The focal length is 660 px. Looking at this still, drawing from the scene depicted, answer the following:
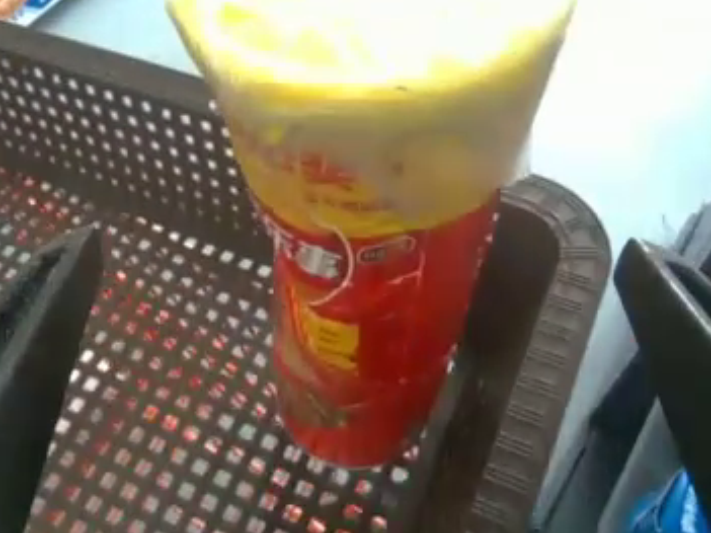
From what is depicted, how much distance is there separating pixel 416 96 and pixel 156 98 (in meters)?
0.223

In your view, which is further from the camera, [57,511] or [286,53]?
[57,511]

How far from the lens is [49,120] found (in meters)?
0.336

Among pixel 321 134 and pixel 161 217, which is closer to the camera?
pixel 321 134

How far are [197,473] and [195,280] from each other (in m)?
0.098

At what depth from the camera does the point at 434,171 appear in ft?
0.411

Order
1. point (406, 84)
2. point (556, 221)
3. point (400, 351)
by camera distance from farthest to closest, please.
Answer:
point (556, 221) → point (400, 351) → point (406, 84)

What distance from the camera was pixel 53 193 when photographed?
36.1 cm

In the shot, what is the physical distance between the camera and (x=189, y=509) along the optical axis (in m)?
0.271

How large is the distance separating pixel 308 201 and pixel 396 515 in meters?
0.179

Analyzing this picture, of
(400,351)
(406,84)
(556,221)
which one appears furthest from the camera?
(556,221)

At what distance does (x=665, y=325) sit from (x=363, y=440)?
140 mm

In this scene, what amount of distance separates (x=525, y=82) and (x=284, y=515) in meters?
0.214

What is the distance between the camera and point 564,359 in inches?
9.06

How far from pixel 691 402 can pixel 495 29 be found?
0.068 metres

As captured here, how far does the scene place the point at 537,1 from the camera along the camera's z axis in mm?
116

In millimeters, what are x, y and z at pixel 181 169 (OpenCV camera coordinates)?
(-85, -47, 321)

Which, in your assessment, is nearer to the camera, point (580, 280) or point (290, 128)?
point (290, 128)

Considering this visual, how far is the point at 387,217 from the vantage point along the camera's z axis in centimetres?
13.6

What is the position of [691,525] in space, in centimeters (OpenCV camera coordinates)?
(21.5, 16.7, 43.4)

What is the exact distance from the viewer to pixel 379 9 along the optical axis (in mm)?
117

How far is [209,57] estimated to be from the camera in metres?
0.120

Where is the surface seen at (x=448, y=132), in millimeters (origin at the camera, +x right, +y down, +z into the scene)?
(16, -23, 118)
